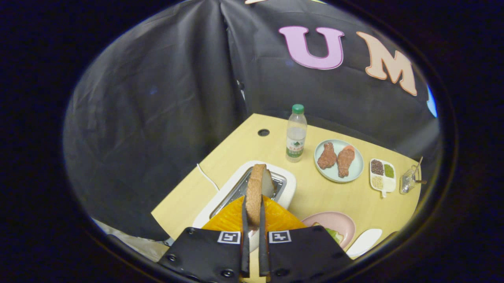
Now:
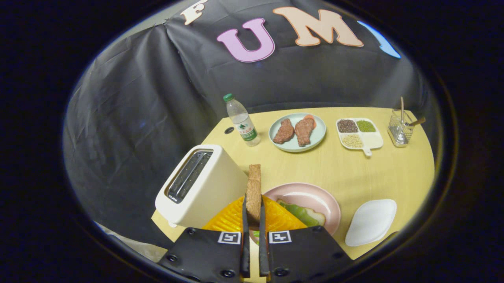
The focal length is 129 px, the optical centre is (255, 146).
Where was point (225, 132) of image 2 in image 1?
[258, 133]
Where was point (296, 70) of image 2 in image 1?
[351, 94]
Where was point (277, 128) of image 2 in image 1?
[321, 150]
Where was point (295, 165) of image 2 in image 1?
[331, 193]
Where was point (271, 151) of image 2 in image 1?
[311, 174]
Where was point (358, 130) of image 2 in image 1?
[383, 174]
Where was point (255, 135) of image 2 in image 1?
[301, 153]
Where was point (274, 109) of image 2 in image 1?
[311, 121]
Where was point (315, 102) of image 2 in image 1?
[352, 128]
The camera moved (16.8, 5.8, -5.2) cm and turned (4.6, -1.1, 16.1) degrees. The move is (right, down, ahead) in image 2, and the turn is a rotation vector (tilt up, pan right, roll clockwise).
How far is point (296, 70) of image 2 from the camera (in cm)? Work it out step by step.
In image 1: (351, 94)
Lens distortion: too large to triangulate
Depth ≈ 49.2 cm
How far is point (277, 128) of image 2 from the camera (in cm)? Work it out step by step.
In image 1: (321, 150)
Lens distortion: too large to triangulate
Depth ≈ 49.2 cm
